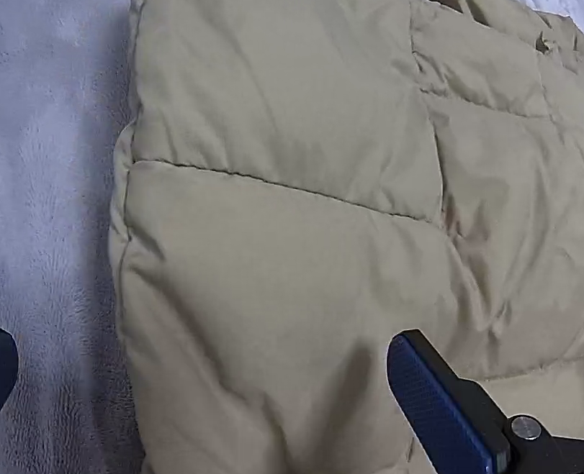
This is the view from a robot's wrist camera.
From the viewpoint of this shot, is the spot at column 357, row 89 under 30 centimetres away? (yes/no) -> yes
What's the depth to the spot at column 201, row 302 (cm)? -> Its depth is about 10.6 centimetres.
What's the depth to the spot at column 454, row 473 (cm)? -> It's 7.8 centimetres away.
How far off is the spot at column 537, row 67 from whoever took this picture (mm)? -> Roughly 197 millimetres.
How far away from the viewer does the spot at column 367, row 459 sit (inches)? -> I'd estimate 5.1 inches.
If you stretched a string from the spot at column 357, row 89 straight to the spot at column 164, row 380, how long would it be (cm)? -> Around 10.2 centimetres, point to point.
